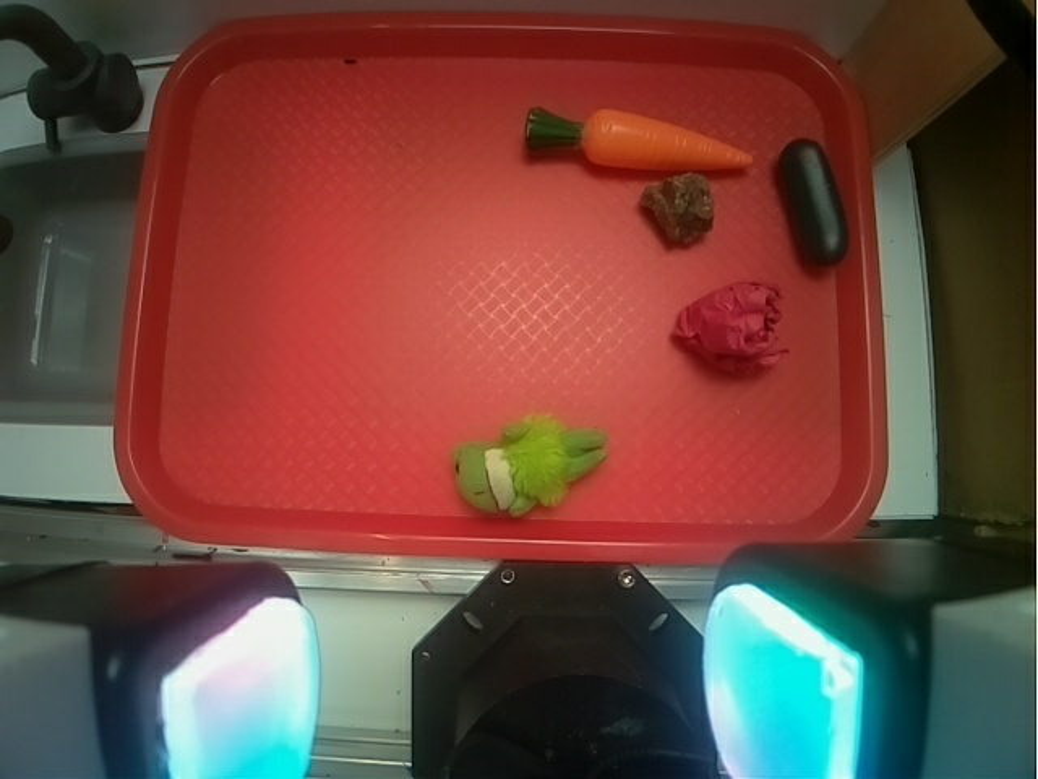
Cropping slivers off the image's upper edge, which object is lost sooner, the green plush toy or the toy carrot? Answer: the toy carrot
Using the usual image convention with the origin at the top-left corner, which has a greater row index: the green plush toy or the toy carrot? Answer: the green plush toy
